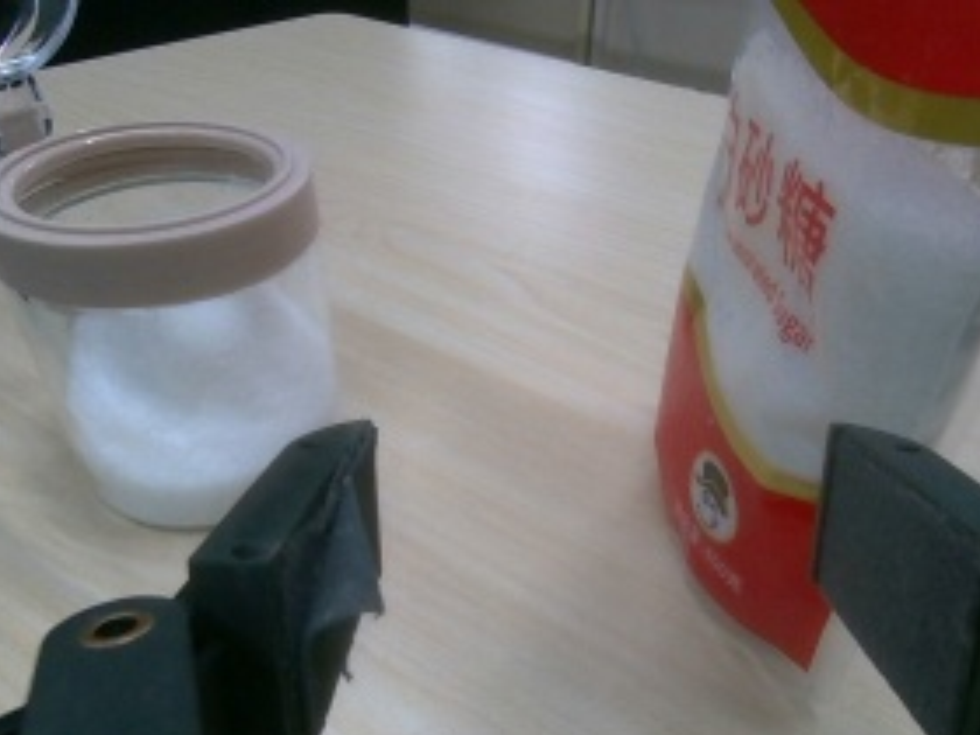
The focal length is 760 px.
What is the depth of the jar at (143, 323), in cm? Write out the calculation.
Physical size ≈ 7.2 cm
Edges: (52, 366), (312, 245)
Size in the image = √((312 - 52)² + (366 - 245)²) = 287 px
Depth = focal length · physical size / size in the image = 760 · 7.2 / 287 = 19.1 cm
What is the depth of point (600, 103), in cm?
54.0
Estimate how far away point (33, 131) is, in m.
0.20
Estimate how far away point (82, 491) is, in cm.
23.7
